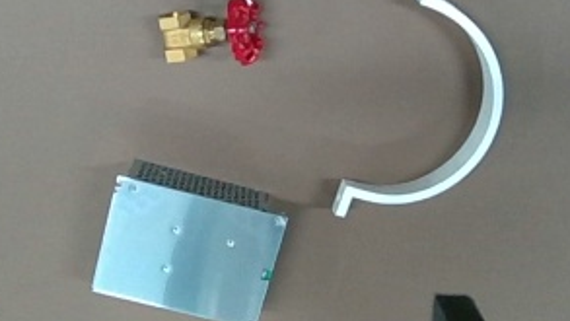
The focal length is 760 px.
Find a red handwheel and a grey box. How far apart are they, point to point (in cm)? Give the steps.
Red handwheel: at (244, 24), depth ≈ 52.4 cm
Grey box: at (193, 242), depth ≈ 56.4 cm
Difference across the image ≈ 16.6 cm
Depth difference = 56.4 − 52.4 = 4.0 cm
Total distance = √(difference across the image² + depth difference²) = √(16.6² + 4.0²) = 17.1 cm
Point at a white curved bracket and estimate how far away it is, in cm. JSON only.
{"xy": [469, 154], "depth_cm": 56.5}
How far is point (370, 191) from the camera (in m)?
0.572
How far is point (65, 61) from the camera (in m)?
0.575
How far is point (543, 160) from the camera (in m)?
0.589
